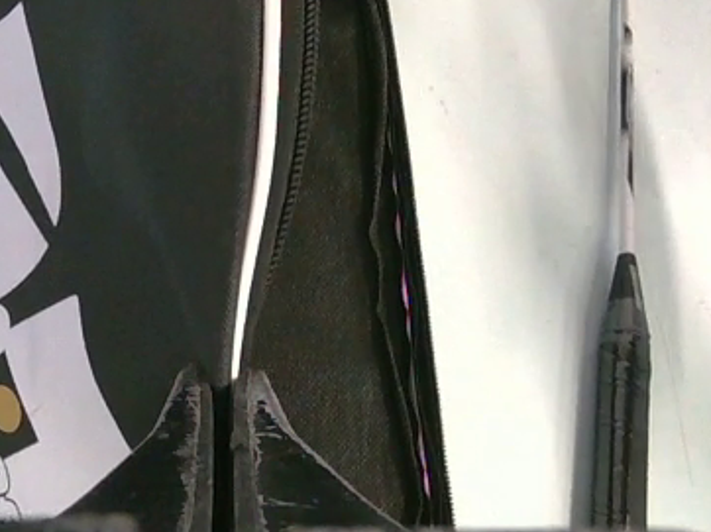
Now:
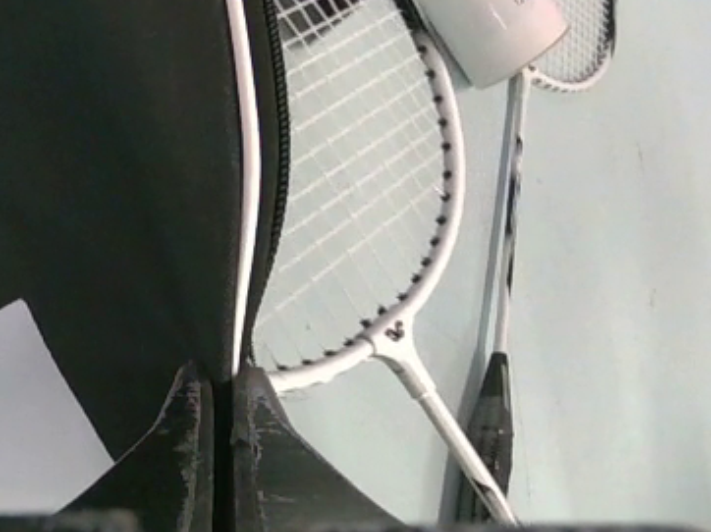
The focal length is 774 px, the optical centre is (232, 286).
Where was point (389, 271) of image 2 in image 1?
[495, 181]
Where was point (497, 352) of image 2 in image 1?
[624, 252]
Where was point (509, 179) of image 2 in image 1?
[620, 71]
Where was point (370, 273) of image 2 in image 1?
[474, 185]
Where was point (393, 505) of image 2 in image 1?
[524, 416]
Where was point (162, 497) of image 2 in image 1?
on the gripper
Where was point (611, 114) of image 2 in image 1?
out of view
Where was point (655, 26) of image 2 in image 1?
out of view
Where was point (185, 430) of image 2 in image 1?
on the gripper
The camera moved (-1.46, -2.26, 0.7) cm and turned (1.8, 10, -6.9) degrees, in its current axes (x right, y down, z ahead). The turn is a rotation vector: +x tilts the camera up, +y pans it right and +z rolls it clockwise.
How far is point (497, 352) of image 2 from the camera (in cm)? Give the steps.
Same point in image 1: (624, 252)
Lens distortion: small
With the camera's turn undone = (624, 252) rotated by (-1.8, -10, 6.9) degrees = (467, 314)
Shift in y = 314 − 352 = -38 px
Pixels from centre = 314 − 286 = 28 px
Depth = (focal length × move down − pixels from centre × move ahead) ÷ shift = (774 × (-2.26) − 28 × 0.7) ÷ (-38) = (-1749.24 − 19.6) ÷ (-38) = -1768.84 ÷ (-38) = 46.5 cm
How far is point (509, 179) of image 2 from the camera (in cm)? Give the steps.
Same point in image 1: (620, 71)
Lens distortion: small
With the camera's turn undone = (620, 71) rotated by (-1.8, -10, 6.9) degrees = (481, 147)
Shift in y = 147 − 179 = -32 px
Pixels from centre = 147 − 286 = -139 px
Depth = (focal length × move down − pixels from centre × move ahead) ÷ shift = (774 × (-2.26) − (-139) × 0.7) ÷ (-32) = (-1749.24 − (-97.3)) ÷ (-32) = -1651.94 ÷ (-32) = 51.6 cm
